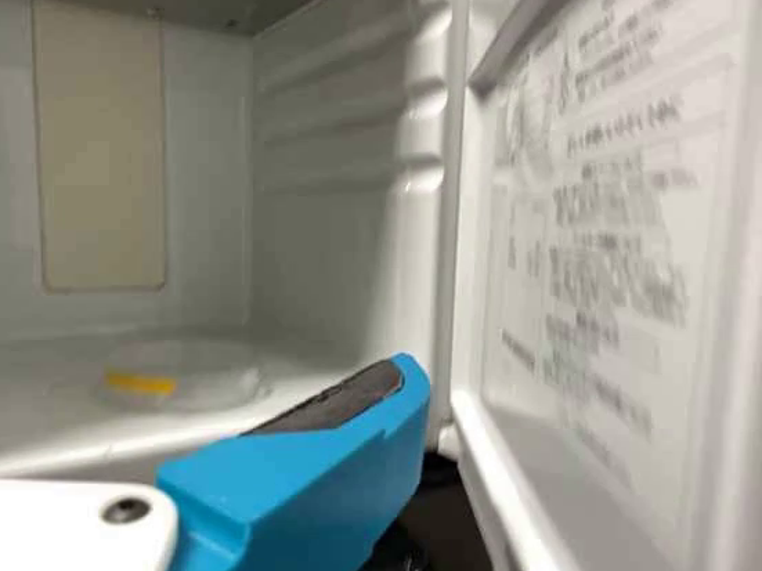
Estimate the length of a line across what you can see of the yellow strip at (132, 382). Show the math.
True size ≈ 3.8 cm
Edges: (105, 379), (175, 387)
Apparent size = √((175 - 105)² + (387 - 379)²) = 70 px
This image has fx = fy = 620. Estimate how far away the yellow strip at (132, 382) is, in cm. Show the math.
Depth = focal length × true size / apparent size = 620 × 3.8 / 70 = 33.7 cm
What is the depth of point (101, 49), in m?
0.486
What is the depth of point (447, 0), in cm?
32.7
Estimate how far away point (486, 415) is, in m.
0.328
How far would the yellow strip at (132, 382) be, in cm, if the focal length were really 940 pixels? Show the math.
Depth = focal length × true size / apparent size = 940 × 3.8 / 70 = 51.0 cm
